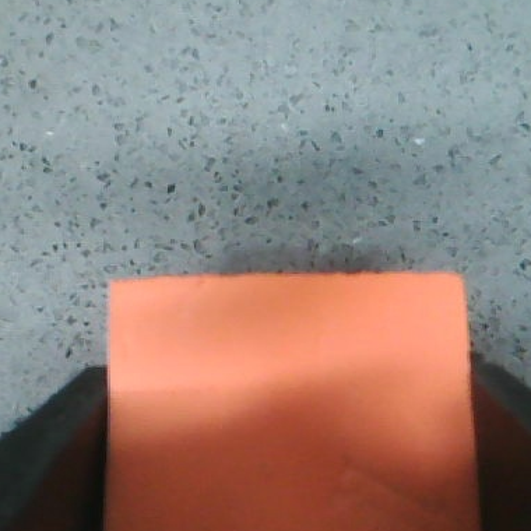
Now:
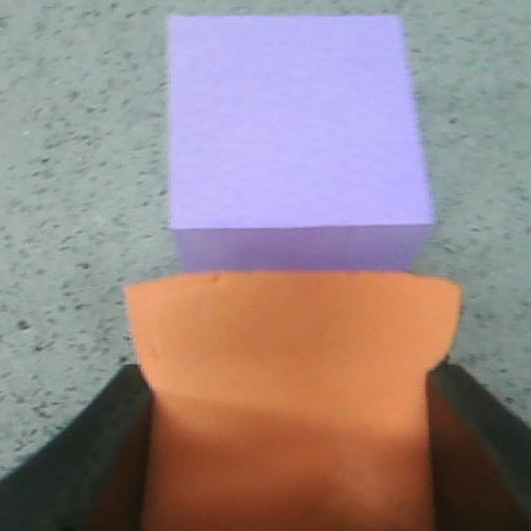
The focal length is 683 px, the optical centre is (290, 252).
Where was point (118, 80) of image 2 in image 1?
out of view
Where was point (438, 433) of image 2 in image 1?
on the gripper
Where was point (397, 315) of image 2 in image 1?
moved
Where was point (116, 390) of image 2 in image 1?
on the gripper
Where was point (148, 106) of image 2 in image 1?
out of view
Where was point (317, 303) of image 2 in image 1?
moved
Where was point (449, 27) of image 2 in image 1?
out of view
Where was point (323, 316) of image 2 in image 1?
moved
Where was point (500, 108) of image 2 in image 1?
out of view
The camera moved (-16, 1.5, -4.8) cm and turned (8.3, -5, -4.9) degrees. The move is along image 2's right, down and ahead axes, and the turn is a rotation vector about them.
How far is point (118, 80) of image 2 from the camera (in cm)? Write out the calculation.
Match in image 1: out of view, so can't triangulate
Depth ~ 24.0 cm
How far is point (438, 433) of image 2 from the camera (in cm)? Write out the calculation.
Match in image 1: it moves with the camera, so can't triangulate
Depth ~ 10.5 cm
